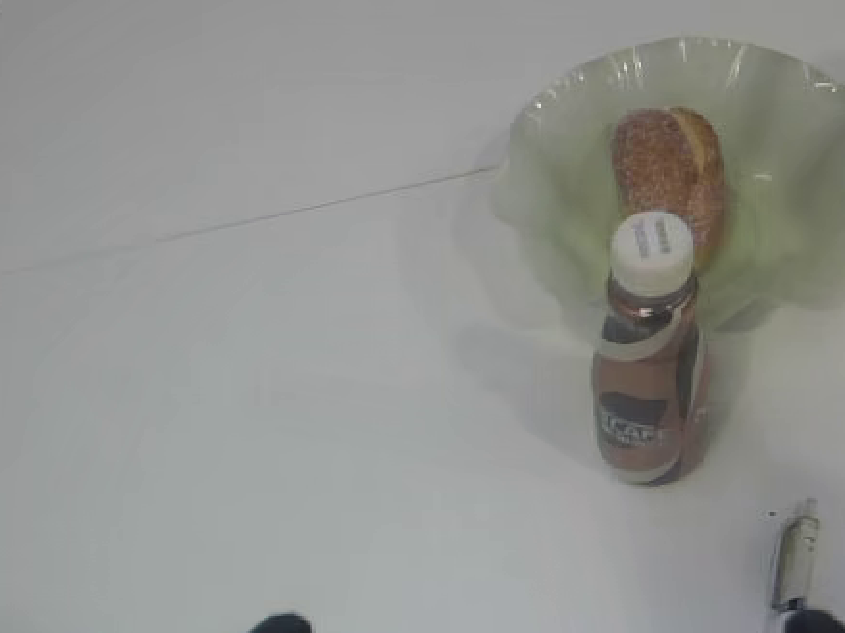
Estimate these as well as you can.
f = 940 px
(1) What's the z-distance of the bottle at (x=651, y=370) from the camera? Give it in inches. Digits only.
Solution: 15.9
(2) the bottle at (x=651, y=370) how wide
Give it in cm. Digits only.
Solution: 4.7
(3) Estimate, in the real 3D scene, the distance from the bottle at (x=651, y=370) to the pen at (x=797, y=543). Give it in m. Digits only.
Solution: 0.124
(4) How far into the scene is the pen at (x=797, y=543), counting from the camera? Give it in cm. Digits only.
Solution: 45.8
